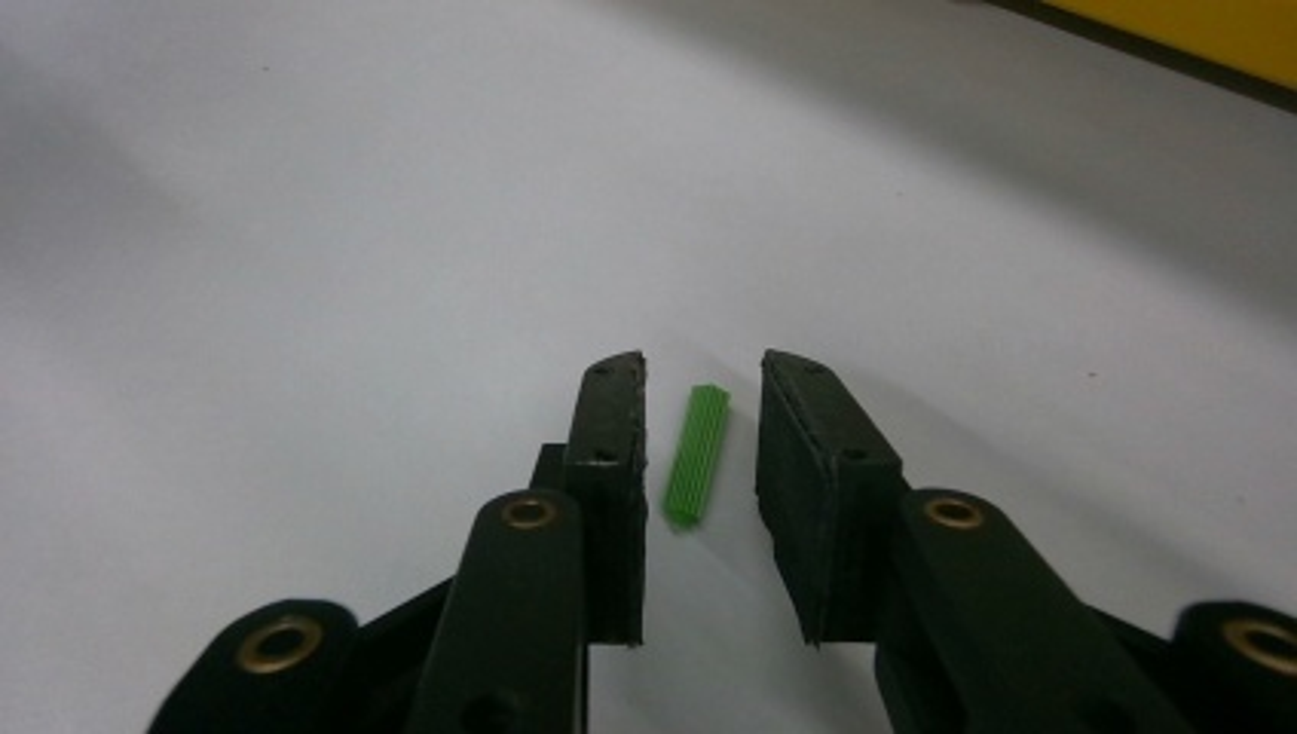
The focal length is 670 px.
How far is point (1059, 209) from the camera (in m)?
0.135
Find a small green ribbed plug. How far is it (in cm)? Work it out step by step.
Position in the image: (698, 457)
Endpoints: (679, 528), (714, 385)
Span in pixels = √((714 − 679)² + (528 − 385)²) = 147 px
True span ≈ 2.6 cm
Distance from the camera = focal length × true span ÷ span in pixels = 670 × 2.6 ÷ 147 = 11.9 cm
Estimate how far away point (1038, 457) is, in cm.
11.2
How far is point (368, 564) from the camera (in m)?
0.116
